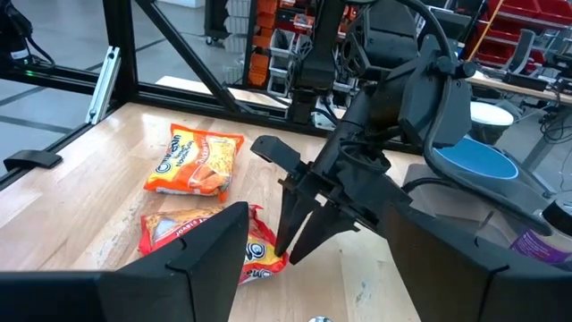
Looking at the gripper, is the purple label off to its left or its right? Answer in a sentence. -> To grasp the purple label, the jaws have to slide right.
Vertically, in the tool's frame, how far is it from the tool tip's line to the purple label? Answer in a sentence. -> The gripper's vertical error to the purple label, expressed in its own frame, is 15.8 centimeters down.
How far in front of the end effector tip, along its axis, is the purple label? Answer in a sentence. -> The gripper's remaining advance to be level with the purple label is 19.1 centimeters.
